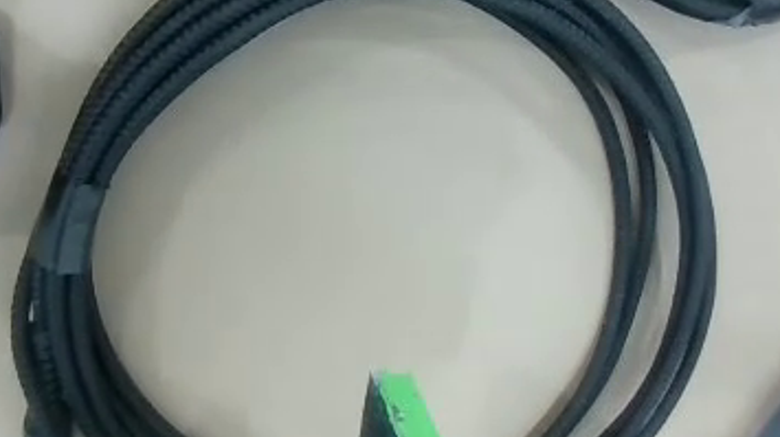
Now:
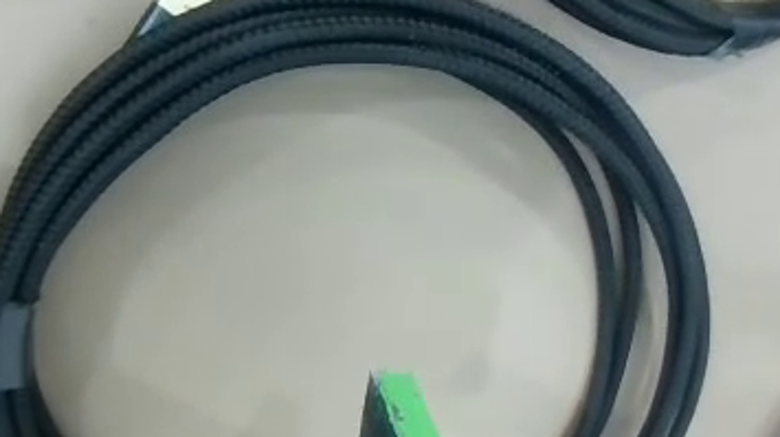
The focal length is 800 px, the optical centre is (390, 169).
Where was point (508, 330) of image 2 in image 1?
[534, 263]
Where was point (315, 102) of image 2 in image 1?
[381, 29]
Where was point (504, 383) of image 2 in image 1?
[526, 315]
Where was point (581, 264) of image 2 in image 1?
[603, 206]
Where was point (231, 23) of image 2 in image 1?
out of view
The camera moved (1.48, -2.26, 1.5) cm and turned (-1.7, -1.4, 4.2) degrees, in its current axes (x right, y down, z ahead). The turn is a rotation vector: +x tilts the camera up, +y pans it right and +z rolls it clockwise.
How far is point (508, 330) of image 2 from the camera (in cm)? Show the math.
Same point in image 1: (534, 263)
Lens distortion: small
With the camera's turn undone = (534, 263) rotated by (1.7, 1.4, -4.2) degrees = (559, 228)
Disparity in y = 228 - 330 = -102 px
Pixels from centre = 228 - 169 = 59 px
Depth = (focal length * move down - pixels from centre * move ahead) / disparity = (800 * (-2.26) - 59 * 1.5) / (-102) = (-1808 - 88.5) / (-102) = -1896.5 / (-102) = 18.6 cm
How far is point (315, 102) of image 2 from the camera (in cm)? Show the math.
Same point in image 1: (381, 29)
Lens distortion: small
With the camera's turn undone = (381, 29) rotated by (1.7, 1.4, -4.2) degrees = (389, 5)
Disparity in y = 5 - 102 = -97 px
Pixels from centre = 5 - 169 = -164 px
Depth = (focal length * move down - pixels from centre * move ahead) / disparity = (800 * (-2.26) - (-164) * 1.5) / (-97) = (-1808 - (-246)) / (-97) = -1562 / (-97) = 16.1 cm
